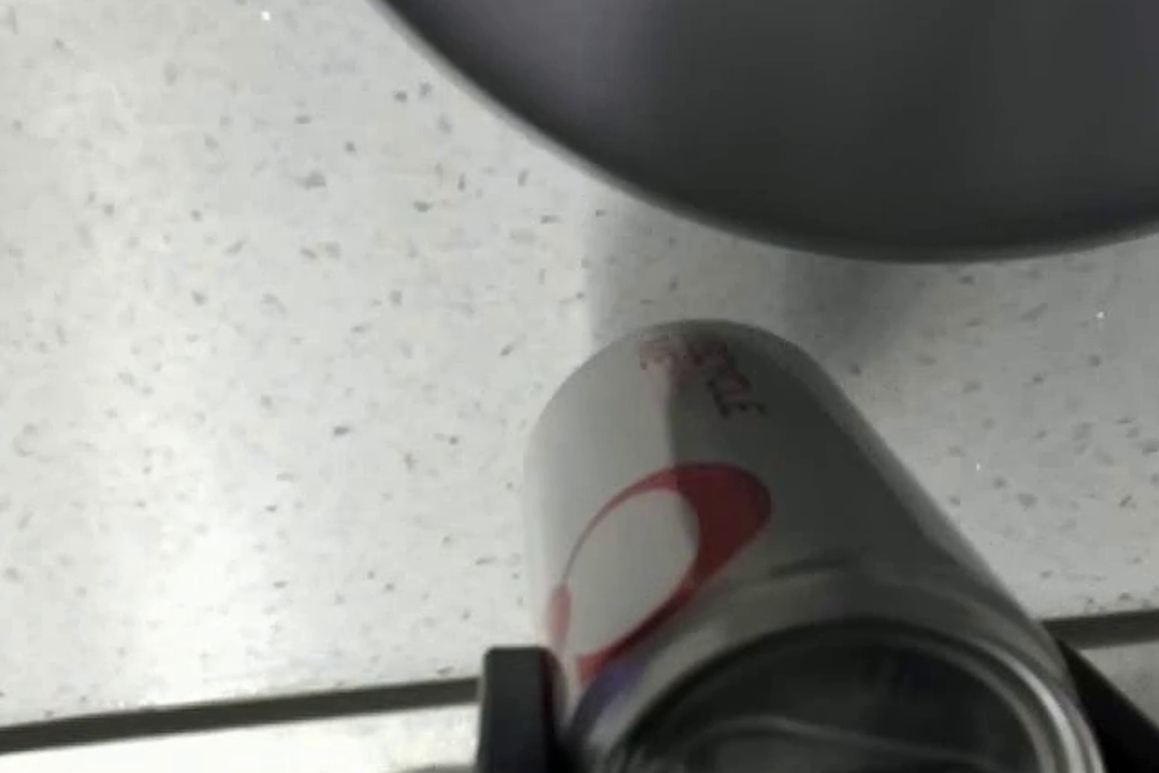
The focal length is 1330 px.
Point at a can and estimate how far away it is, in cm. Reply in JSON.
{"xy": [826, 737], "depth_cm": 13.6}
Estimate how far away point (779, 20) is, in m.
0.225
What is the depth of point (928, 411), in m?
0.262
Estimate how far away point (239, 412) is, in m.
0.258
